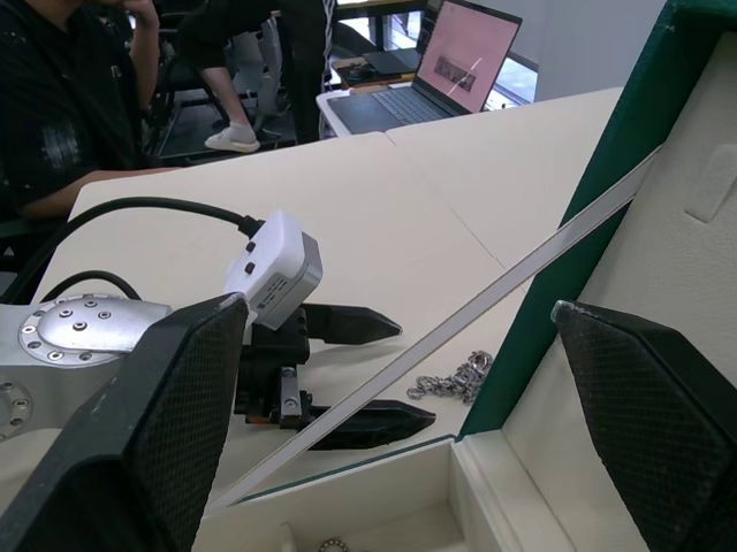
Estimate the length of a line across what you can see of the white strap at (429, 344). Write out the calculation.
Actual span ≈ 20.8 cm
Endpoints: (225, 506), (646, 173)
Apparent span = sqrt((646 - 225)^2 + (506 - 173)^2) = 537 px
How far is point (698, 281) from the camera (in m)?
0.130
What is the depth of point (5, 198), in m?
0.776
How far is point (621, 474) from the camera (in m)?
0.079
